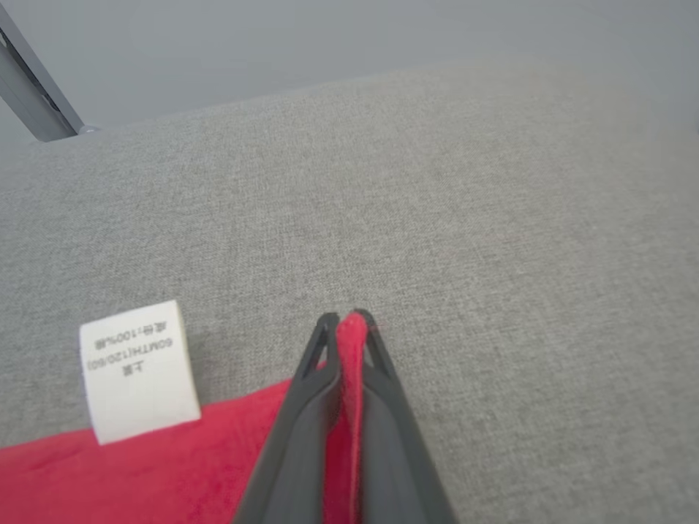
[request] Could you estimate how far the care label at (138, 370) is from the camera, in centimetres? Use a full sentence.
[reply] Measured from the camera, the care label at (138, 370) is 8.6 centimetres away.
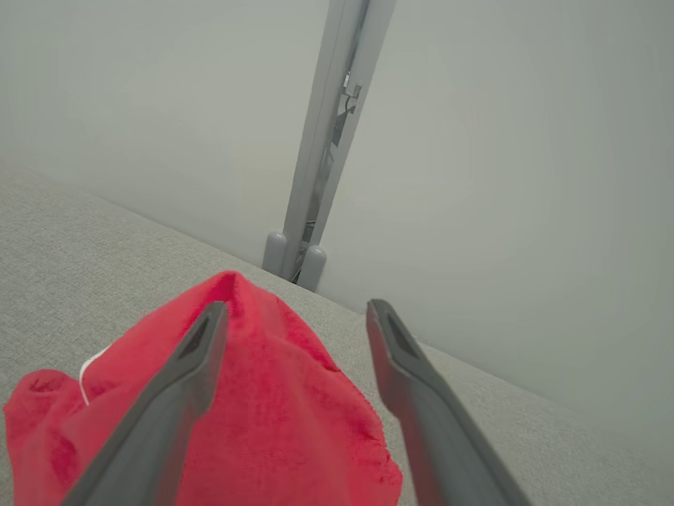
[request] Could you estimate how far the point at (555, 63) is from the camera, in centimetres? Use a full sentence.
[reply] Measured from the camera, the point at (555, 63) is 40.6 centimetres away.
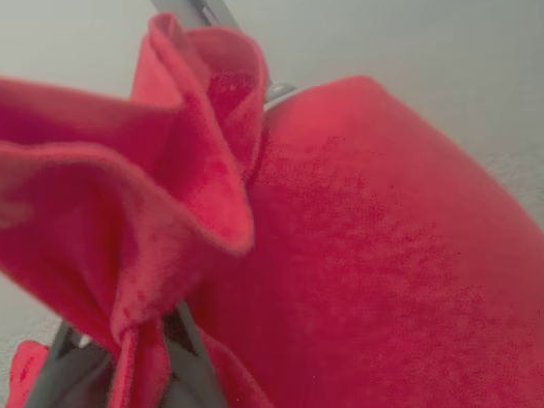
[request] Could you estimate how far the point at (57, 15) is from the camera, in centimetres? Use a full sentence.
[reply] Measured from the camera, the point at (57, 15) is 63.8 centimetres away.
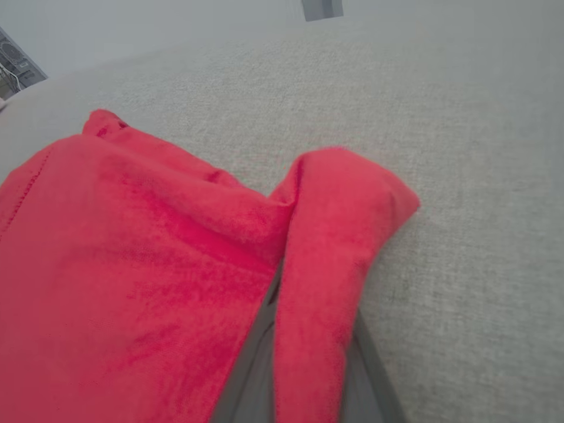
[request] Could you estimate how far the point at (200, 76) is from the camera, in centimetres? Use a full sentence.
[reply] Measured from the camera, the point at (200, 76) is 25.0 centimetres away.
